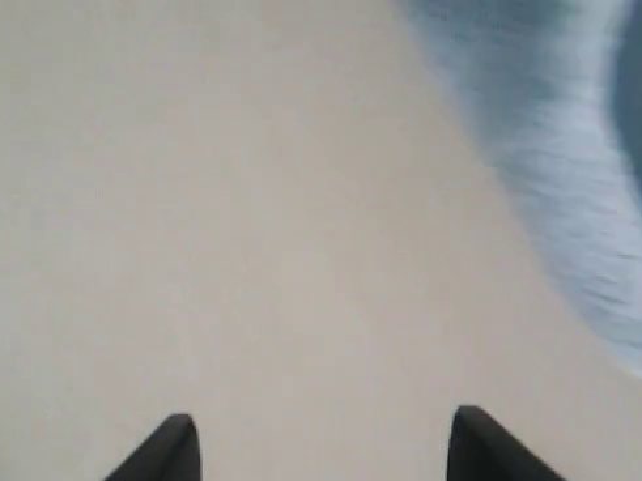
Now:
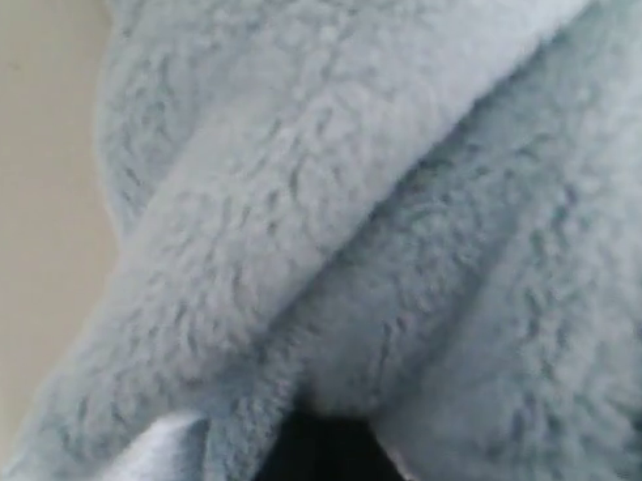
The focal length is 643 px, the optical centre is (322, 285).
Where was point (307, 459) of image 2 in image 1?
on the gripper
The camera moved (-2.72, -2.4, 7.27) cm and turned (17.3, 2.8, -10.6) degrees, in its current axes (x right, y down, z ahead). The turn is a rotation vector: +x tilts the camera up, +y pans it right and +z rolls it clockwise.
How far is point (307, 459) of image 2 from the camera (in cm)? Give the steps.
Match in image 1: it moves with the camera, so can't triangulate
Depth ≈ 9.7 cm
